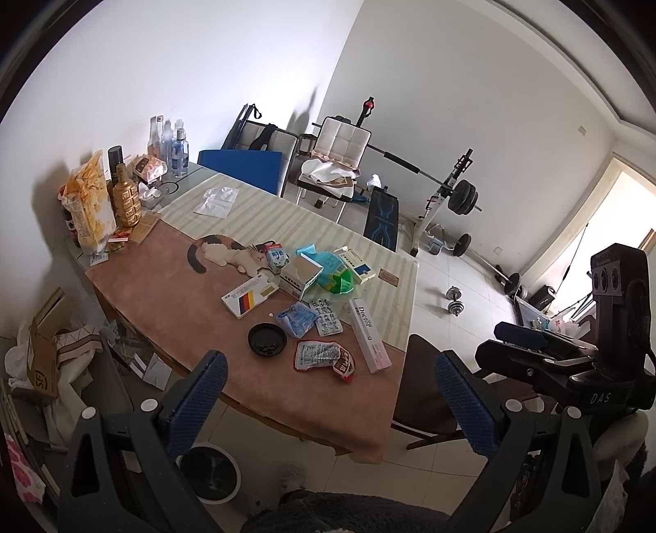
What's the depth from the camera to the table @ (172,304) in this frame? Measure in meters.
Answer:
About 0.545 m
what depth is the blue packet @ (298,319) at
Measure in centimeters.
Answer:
About 62.7 cm
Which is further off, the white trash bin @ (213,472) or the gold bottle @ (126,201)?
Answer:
The white trash bin
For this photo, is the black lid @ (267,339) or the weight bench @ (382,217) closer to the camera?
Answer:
The black lid
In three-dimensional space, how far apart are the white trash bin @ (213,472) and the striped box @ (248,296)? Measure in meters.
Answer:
About 0.791 m
